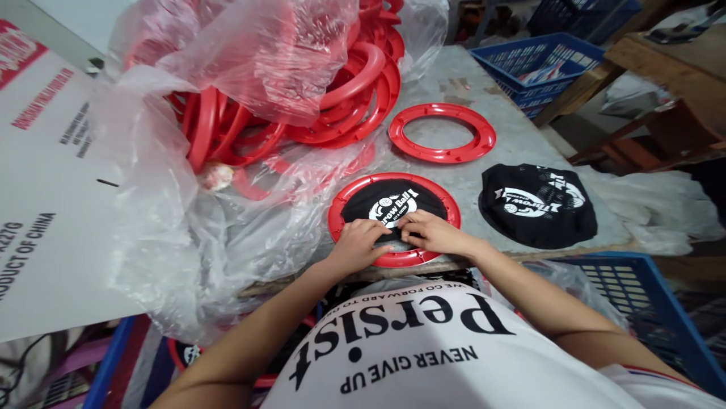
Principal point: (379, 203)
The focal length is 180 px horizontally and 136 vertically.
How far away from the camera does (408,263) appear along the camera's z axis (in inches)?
14.22

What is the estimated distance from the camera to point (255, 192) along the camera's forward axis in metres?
0.44

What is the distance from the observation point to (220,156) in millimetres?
497

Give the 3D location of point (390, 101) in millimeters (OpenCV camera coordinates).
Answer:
(26, -319, 421)

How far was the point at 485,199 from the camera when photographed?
43.1 centimetres

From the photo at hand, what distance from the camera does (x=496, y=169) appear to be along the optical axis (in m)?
0.47

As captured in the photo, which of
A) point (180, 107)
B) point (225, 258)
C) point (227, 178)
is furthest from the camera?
point (180, 107)

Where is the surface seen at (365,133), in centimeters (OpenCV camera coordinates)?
(-3.5, -22.9, 43.6)

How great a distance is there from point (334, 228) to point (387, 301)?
8.85 inches

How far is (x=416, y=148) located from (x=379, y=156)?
120 mm

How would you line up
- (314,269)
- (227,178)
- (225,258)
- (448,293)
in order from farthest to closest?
(227,178), (225,258), (314,269), (448,293)

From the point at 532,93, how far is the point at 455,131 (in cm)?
95.0

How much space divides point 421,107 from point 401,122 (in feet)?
0.41

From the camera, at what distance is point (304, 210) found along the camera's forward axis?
1.293 feet

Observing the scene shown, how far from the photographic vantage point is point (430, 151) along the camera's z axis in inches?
20.11

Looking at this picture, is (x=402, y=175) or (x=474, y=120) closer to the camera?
(x=402, y=175)

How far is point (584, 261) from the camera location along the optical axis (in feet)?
2.35

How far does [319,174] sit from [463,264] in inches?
15.84

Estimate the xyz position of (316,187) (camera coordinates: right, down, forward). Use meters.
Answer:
(-0.144, -0.049, 0.410)

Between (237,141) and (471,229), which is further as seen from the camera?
(237,141)

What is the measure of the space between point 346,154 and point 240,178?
0.938ft

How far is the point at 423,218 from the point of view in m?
0.34

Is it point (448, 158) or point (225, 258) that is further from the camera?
point (448, 158)
